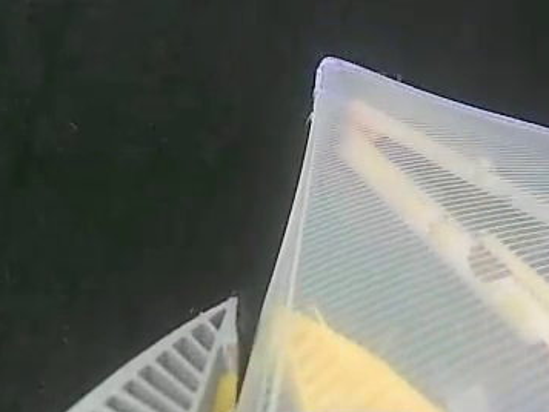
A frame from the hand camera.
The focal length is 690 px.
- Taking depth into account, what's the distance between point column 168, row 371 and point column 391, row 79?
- around 20.8 centimeters
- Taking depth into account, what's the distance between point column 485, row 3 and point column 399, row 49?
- around 4.5 centimeters
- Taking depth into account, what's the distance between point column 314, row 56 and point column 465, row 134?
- around 7.2 centimeters
